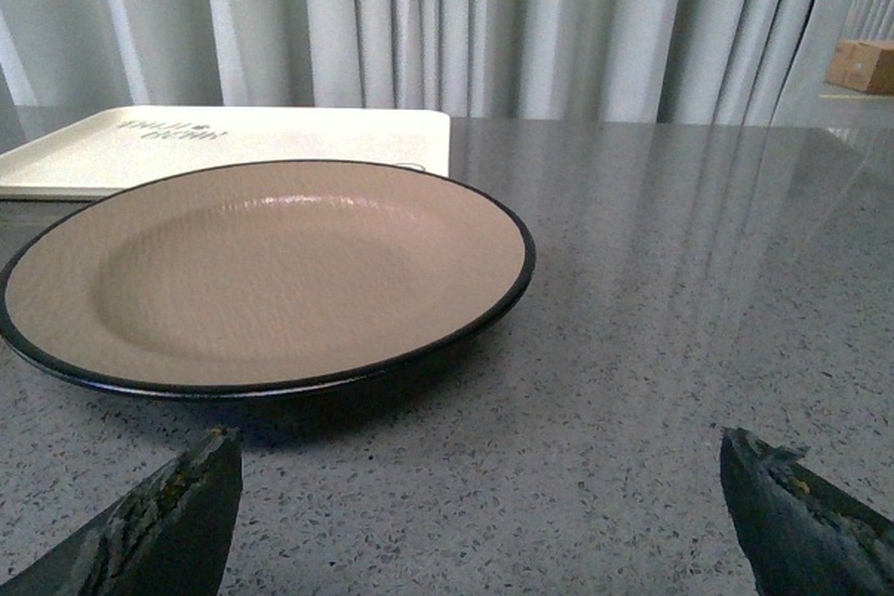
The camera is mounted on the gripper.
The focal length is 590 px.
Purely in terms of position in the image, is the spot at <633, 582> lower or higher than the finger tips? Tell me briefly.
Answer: The spot at <633, 582> is lower in the image.
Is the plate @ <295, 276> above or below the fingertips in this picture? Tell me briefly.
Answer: The plate @ <295, 276> appears above the fingertips in the picture.
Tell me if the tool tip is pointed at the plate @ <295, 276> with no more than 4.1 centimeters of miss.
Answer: no
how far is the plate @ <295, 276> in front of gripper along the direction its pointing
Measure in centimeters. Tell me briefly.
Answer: Roughly 19.4 centimeters ahead of the tips.
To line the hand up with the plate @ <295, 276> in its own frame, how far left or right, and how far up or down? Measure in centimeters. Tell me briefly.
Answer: Shift 7.2 centimeters to the left and 6.5 centimeters down.
